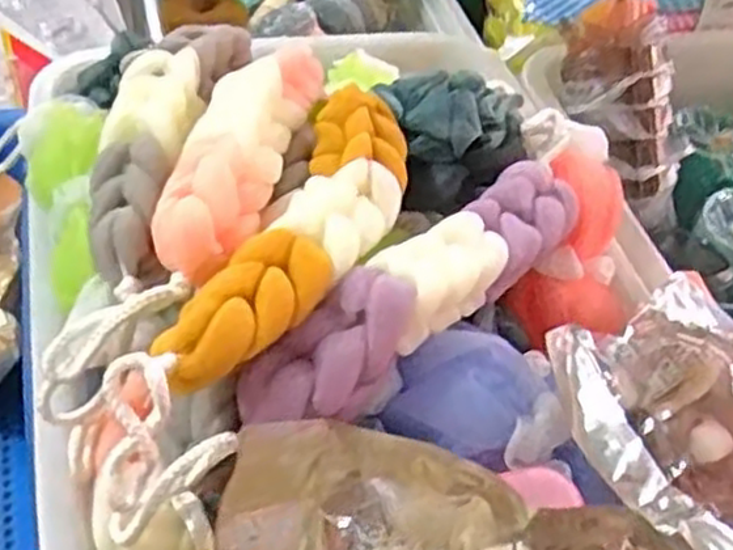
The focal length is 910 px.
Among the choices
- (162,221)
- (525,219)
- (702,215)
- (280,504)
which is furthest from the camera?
(702,215)

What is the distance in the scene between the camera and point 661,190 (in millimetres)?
820

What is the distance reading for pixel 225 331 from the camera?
43.7 centimetres

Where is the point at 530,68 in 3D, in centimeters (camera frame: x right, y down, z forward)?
(15.7, -19.7, 86.8)

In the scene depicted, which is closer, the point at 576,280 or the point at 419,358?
the point at 419,358

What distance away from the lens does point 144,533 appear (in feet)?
1.522

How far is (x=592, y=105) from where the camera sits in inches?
31.81

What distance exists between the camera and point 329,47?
0.820m

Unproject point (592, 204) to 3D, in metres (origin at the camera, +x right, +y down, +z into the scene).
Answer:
(0.158, -0.049, 0.637)

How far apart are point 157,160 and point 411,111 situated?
180mm

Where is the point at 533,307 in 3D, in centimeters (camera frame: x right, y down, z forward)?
(11.1, 2.1, 60.4)

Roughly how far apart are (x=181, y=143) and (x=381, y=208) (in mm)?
129

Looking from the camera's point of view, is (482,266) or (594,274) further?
(594,274)

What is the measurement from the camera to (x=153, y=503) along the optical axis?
1.528ft

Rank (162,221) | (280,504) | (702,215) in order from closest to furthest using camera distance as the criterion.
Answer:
(280,504) → (162,221) → (702,215)

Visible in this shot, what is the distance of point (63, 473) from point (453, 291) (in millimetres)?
232

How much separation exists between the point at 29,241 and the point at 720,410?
1.467ft

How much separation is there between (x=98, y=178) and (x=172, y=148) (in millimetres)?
52

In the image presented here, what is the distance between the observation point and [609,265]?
2.082 ft

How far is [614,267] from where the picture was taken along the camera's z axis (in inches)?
25.06

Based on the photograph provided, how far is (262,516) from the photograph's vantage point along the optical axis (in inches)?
11.16

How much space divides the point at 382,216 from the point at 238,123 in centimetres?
10.6

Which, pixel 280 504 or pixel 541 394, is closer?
pixel 280 504
